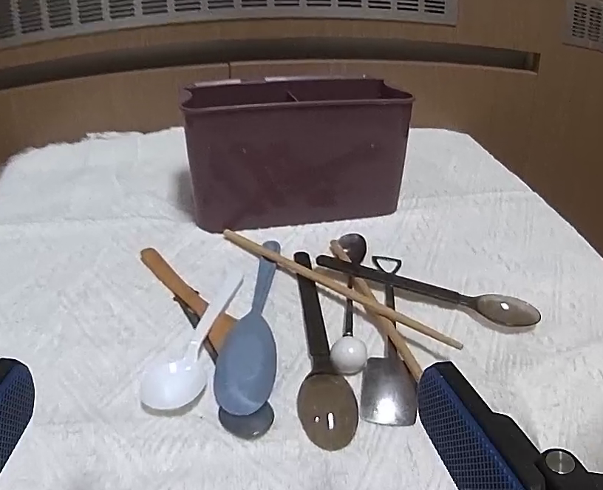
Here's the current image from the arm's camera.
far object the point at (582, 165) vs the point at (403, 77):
point at (582, 165)
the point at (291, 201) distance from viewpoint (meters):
0.368
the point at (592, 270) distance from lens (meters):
0.344
